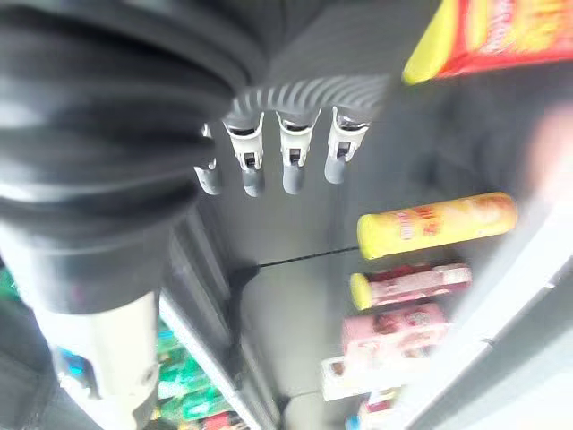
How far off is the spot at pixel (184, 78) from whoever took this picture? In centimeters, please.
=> Roughly 4.8 cm.
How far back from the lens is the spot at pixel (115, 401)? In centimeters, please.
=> Estimated at 7.1 cm.
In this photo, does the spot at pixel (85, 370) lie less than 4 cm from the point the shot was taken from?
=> No
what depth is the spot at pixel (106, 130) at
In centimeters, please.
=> Looks like 4.3 cm.
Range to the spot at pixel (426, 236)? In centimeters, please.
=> The depth is 36.1 cm.
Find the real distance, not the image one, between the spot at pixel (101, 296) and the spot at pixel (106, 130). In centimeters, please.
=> About 3.6 cm, straight-line.
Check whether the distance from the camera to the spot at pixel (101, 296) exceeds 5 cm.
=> Yes
